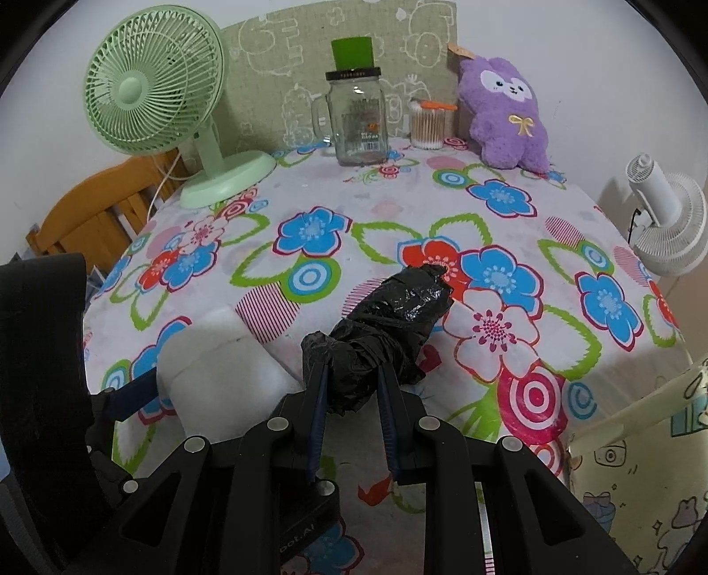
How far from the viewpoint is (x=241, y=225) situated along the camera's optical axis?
0.286 m

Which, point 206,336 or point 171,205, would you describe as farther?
point 171,205

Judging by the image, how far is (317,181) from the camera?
1.084ft

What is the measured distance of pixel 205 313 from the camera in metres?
0.206

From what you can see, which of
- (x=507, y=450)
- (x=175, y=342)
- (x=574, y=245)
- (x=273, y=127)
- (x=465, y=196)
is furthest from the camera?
(x=273, y=127)

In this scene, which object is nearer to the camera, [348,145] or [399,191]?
[399,191]

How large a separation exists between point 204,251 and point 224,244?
0.025 m

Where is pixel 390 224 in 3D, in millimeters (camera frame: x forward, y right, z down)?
(248, 37, -75)

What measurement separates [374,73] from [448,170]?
16.5cm

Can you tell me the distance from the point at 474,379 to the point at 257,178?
383 mm

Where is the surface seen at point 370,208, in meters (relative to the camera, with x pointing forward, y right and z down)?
(0.269, 0.019, -0.097)

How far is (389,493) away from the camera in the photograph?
0.370ft

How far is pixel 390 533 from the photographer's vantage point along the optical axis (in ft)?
0.323

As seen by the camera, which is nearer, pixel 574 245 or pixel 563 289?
pixel 563 289

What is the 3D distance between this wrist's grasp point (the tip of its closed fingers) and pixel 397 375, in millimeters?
26

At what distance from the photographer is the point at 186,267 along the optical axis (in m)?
0.252

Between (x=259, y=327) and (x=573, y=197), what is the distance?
1.381ft

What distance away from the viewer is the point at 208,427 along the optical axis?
122 millimetres

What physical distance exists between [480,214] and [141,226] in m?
0.742

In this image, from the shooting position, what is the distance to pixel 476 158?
1.131ft

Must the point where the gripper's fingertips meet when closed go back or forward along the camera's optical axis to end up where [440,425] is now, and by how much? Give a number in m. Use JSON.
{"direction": "back", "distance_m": 0.053}

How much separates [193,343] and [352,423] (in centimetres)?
11.2

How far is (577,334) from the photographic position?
14.9cm

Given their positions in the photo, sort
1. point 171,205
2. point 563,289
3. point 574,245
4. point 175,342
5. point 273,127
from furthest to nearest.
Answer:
1. point 273,127
2. point 171,205
3. point 574,245
4. point 563,289
5. point 175,342

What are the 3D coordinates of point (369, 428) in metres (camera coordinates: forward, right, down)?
(0.137, 0.010, 0.068)

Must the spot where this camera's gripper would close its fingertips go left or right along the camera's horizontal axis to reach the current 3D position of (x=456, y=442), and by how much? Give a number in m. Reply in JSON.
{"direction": "right", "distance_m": 0.029}

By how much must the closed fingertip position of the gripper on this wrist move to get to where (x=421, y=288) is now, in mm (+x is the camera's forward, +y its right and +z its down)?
(18, 37, -45)
